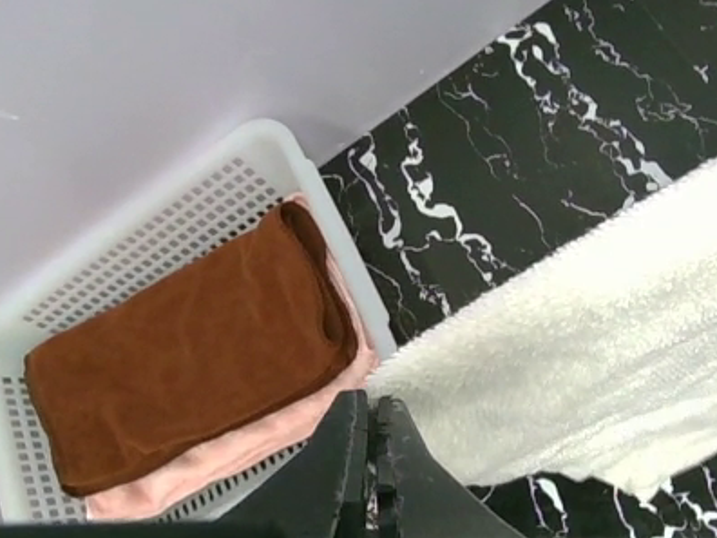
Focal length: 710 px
Query: Need the closer of the point at x=11, y=82 and the point at x=567, y=209 to the camera. Answer in a sentence.
Result: The point at x=11, y=82 is nearer.
Query: Let me know the depth of the point at x=368, y=288. Use centimeters. Answer in a sentence.
Result: It's roughly 46.9 centimeters from the lens.
Query: I'd like the distance from the camera to the point at x=335, y=263. Use centimeters. Tell me briefly.
Result: 53.5 centimeters or so.
Query: What's the depth of the point at x=381, y=167 in this frame? Use centimeters. Answer in a sentence.
Result: It's 61.4 centimeters away.
Query: how far away is the point at x=261, y=156 from the camera in this shot
Use centimeters. Answer in a sentence.
Result: The point at x=261, y=156 sits about 56.1 centimeters away.
Query: How long would a straight line from the point at x=368, y=288 to the point at x=567, y=209 be? Use centimeters. Tell me briefly.
Result: About 17.3 centimeters apart.
Query: Give me the depth of the point at x=466, y=182. Use centimeters. Tell me briefly.
Result: Roughly 57.5 centimeters from the viewpoint.
Query: How far would I have to move to get from the point at x=466, y=182 to the point at x=335, y=263 in a straight line? Use centimeters. Tell me briefly.
Result: About 13.0 centimeters apart.
